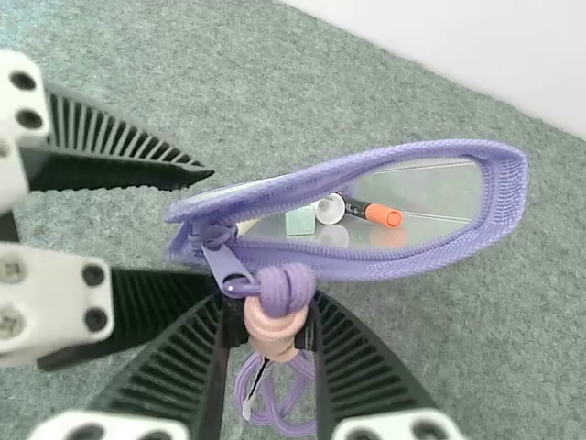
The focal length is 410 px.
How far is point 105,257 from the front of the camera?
0.982 ft

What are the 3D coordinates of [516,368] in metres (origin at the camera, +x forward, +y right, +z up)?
(0.305, 0.168, -0.112)

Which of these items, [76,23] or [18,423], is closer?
[18,423]

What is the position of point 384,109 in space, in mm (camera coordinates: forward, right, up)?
(392, 91, 100)

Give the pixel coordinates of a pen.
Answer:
[363,209]

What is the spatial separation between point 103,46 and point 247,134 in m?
0.155

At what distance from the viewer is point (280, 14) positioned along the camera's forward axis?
0.422m

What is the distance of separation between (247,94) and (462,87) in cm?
21.6

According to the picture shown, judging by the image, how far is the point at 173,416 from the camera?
3.14 inches

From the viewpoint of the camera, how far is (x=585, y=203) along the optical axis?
37.4cm

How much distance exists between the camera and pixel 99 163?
143mm

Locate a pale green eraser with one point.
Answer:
(298, 223)

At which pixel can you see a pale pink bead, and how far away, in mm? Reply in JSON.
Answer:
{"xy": [272, 332], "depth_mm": 117}

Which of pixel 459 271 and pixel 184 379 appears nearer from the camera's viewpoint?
pixel 184 379

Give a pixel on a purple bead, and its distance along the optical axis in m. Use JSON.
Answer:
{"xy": [279, 283], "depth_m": 0.115}

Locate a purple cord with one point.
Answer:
[272,401]

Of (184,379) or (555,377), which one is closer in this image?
(184,379)

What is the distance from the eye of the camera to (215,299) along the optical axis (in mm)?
120

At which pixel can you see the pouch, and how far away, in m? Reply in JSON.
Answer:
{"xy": [430, 192], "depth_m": 0.367}

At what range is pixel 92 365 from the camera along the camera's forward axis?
0.268 metres

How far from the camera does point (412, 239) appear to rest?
1.117 ft

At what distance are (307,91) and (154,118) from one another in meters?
0.140

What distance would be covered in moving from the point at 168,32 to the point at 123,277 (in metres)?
0.325
